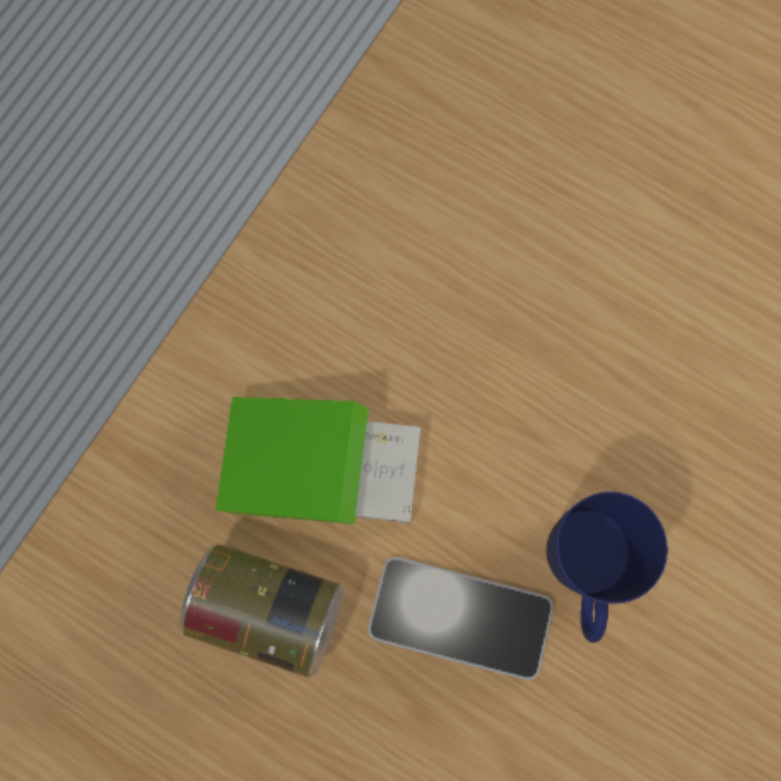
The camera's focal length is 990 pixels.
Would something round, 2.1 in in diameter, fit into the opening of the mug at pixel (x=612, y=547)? yes
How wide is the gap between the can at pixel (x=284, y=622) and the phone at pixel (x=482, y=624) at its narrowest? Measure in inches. 1.0 in
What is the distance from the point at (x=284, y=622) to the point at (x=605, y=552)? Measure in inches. 10.6 in
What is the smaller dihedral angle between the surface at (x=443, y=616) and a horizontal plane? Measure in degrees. 0°
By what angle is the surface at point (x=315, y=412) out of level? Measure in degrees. 22°
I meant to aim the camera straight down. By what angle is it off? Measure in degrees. 11°
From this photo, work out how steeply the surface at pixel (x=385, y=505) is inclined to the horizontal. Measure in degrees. 0°
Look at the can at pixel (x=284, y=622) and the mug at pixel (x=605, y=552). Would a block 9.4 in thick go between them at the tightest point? no
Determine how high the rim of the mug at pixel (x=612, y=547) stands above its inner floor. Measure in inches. 3.9 in
